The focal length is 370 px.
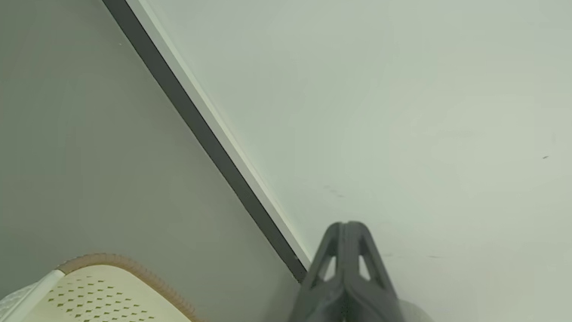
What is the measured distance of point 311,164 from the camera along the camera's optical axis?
0.690 m

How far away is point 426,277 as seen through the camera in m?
0.747

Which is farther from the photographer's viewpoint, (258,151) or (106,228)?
(258,151)

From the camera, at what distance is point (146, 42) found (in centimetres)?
66.5

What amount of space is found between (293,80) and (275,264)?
0.416m

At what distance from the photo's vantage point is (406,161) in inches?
25.28

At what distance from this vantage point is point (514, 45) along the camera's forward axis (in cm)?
51.8

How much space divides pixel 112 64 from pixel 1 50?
0.162 metres

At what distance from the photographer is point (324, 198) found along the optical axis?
719 millimetres

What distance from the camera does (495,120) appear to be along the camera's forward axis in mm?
570

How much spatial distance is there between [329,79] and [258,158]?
20.2 cm

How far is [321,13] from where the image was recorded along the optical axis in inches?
22.60

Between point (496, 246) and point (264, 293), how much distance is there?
502mm

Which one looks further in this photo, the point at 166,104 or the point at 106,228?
the point at 166,104

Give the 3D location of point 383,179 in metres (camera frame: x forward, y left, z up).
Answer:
(0.668, -0.183, -0.033)

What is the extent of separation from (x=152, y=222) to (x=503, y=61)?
0.612 m

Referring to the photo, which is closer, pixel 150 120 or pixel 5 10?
pixel 5 10

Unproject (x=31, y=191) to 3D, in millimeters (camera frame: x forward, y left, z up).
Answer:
(502, 319, -40)

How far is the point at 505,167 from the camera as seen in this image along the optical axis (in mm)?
599

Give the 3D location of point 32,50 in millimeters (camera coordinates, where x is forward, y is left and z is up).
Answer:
(566, 342, 147)

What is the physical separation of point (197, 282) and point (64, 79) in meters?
0.377
